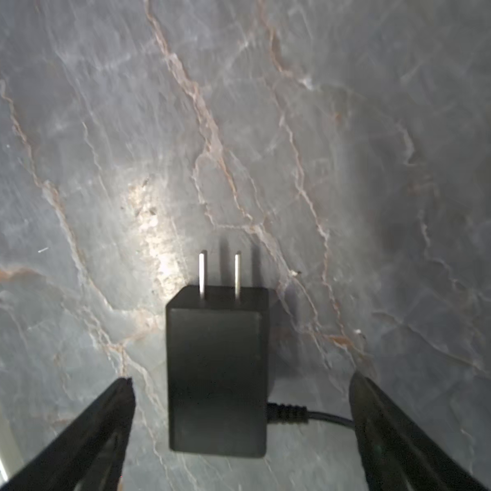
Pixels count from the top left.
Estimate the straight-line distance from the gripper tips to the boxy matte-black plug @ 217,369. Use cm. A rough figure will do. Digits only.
1
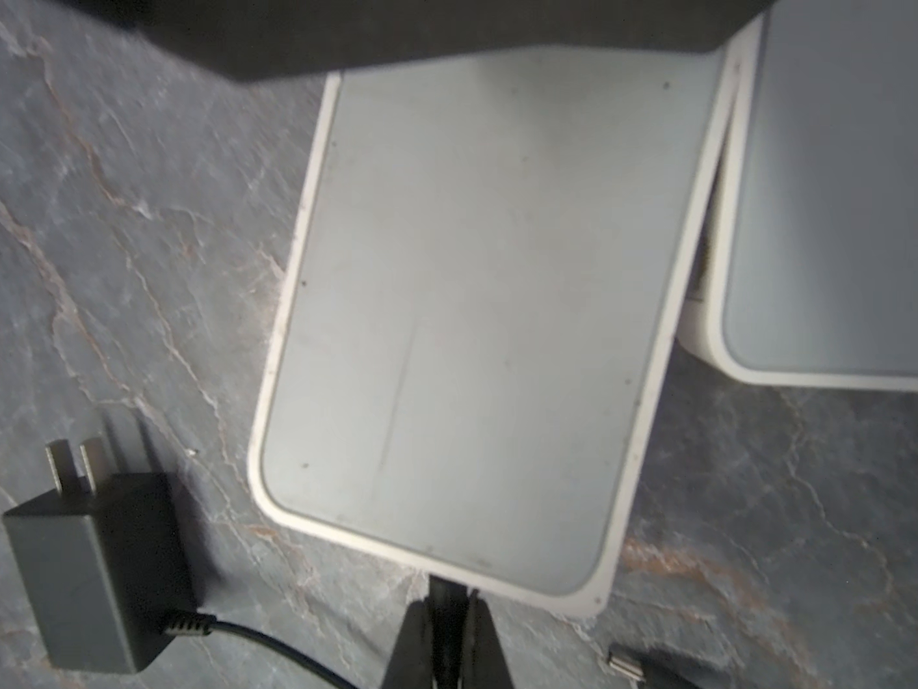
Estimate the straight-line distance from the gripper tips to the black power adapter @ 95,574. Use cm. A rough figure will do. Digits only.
10
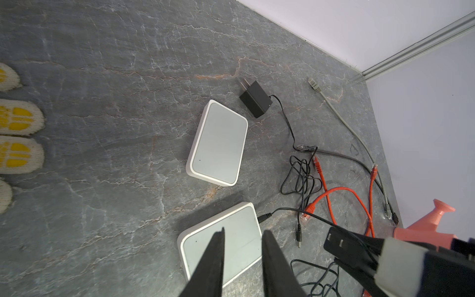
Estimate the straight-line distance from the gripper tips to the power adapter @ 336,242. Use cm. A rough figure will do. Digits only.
15
